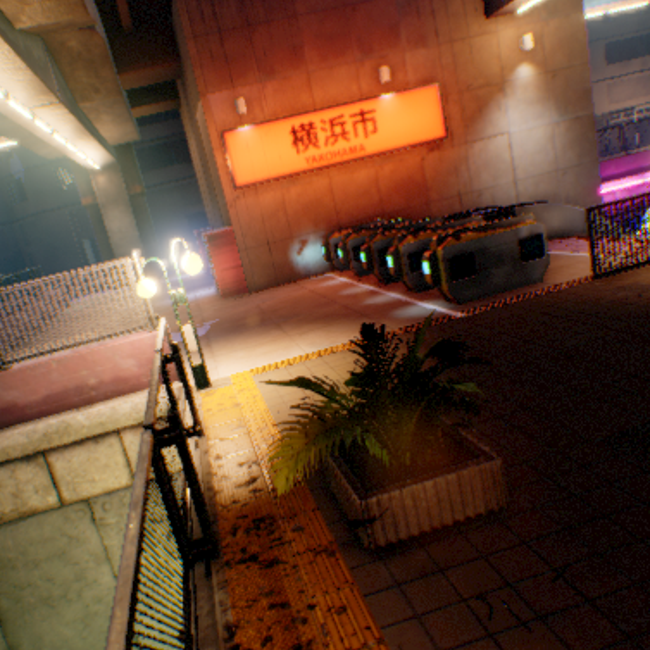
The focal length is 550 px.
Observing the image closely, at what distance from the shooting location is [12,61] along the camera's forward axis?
10.1 metres

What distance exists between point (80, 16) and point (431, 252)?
27.0 feet

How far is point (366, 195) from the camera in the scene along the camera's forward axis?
17.4m

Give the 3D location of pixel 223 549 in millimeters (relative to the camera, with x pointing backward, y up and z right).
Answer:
(-4197, -1745, -808)

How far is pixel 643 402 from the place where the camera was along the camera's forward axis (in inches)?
207

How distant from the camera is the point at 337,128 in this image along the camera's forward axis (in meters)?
16.6

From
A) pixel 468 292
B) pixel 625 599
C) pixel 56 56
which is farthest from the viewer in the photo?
pixel 56 56

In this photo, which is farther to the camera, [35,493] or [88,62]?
[88,62]

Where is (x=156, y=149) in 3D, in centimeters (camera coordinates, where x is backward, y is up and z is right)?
(-3874, 1259, -1226)

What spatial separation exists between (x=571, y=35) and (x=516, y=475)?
18.1 metres

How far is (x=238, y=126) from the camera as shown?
52.6ft

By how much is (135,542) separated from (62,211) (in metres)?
39.9

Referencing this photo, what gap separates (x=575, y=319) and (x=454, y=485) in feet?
16.2

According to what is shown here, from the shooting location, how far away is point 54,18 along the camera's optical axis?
404 inches

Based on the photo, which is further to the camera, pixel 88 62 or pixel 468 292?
pixel 88 62

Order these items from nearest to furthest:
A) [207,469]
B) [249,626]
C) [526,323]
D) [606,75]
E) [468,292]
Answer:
[249,626] → [207,469] → [526,323] → [468,292] → [606,75]

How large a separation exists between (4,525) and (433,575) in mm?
7740

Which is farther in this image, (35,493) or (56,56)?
(56,56)

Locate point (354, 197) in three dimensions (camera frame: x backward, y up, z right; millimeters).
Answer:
(-17292, 3928, 807)

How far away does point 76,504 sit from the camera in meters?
8.60

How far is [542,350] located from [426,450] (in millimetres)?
3697

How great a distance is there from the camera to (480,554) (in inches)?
145

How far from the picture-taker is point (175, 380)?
885 cm
